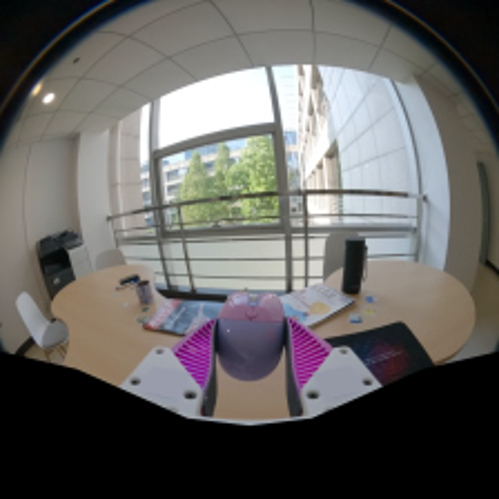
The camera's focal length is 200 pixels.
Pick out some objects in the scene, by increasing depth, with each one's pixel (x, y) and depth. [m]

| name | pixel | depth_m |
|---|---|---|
| open booklet | [308, 306] | 0.612 |
| magazine | [315, 304] | 0.618 |
| black cylindrical speaker | [355, 248] | 0.619 |
| magazine | [174, 315] | 0.633 |
| white chair | [335, 243] | 1.339 |
| white chair | [112, 257] | 1.568 |

